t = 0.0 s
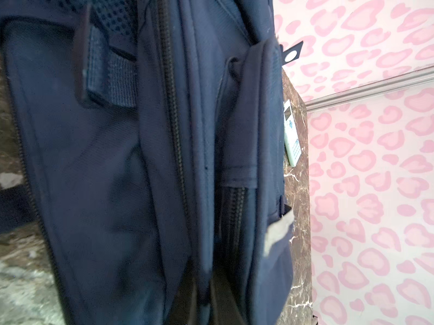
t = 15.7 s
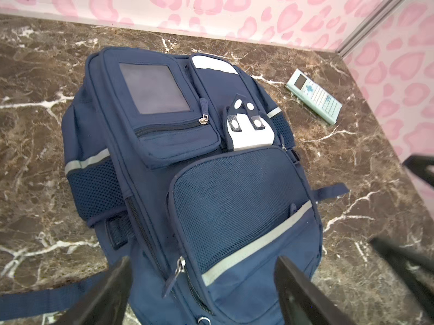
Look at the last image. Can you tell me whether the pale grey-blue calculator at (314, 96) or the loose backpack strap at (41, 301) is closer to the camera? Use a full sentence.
Weighing the pale grey-blue calculator at (314, 96) against the loose backpack strap at (41, 301) for camera distance, the nearer is the loose backpack strap.
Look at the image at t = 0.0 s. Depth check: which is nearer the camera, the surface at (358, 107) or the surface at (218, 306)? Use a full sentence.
Looking at the surface at (358, 107) and the surface at (218, 306), the camera sits closer to the surface at (218, 306).
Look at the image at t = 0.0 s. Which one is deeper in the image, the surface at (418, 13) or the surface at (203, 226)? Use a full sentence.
Given the surface at (203, 226) and the surface at (418, 13), the farther one from the lens is the surface at (418, 13).
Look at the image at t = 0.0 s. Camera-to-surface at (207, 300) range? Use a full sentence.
The surface at (207, 300) appears at a camera distance of 7.4 cm.
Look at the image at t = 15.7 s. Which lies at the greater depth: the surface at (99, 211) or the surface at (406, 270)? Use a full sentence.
Between the surface at (99, 211) and the surface at (406, 270), the one lying at greater depth is the surface at (99, 211).
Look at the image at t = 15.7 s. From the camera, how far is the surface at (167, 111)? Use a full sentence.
By my estimate, the surface at (167, 111) is 22.7 cm from the camera.
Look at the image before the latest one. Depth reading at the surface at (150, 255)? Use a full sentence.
Looking through the camera, the surface at (150, 255) is about 12.1 cm away.
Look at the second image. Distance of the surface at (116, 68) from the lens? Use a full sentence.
The surface at (116, 68) sits 21.4 cm from the camera.
